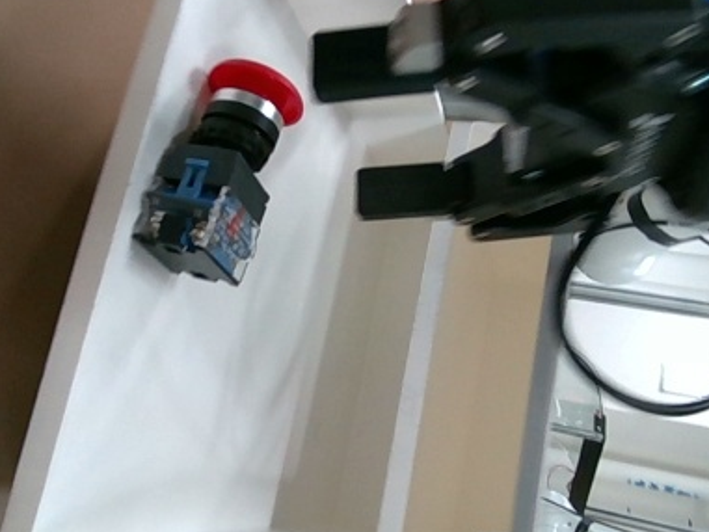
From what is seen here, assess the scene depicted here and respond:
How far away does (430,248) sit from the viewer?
40.0cm

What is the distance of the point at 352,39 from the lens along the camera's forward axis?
27.7 centimetres

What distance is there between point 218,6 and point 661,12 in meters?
0.165

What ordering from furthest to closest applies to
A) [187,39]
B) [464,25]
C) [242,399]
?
1. [242,399]
2. [187,39]
3. [464,25]

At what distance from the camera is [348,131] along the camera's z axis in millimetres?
440

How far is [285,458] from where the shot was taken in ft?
1.312

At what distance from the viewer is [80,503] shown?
9.68 inches

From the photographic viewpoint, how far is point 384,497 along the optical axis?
36.5 centimetres

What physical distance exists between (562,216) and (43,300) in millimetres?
295

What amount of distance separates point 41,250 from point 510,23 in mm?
303

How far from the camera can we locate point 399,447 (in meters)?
0.369

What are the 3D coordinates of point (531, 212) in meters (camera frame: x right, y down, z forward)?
(0.076, -0.023, 0.319)

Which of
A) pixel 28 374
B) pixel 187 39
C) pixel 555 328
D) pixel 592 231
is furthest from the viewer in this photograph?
pixel 28 374

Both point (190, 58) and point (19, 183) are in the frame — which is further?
point (19, 183)

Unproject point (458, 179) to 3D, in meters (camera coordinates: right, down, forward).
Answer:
(0.048, -0.040, 0.339)

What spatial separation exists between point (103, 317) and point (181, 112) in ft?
0.281

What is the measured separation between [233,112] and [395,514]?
21.2 cm

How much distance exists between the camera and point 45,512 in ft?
0.707

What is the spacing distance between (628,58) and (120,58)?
32.9 centimetres

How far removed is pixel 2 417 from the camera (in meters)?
0.396

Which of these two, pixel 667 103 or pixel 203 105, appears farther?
pixel 203 105

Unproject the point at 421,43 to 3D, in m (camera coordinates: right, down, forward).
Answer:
(0.023, -0.076, 0.250)

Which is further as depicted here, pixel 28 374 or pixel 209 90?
pixel 28 374
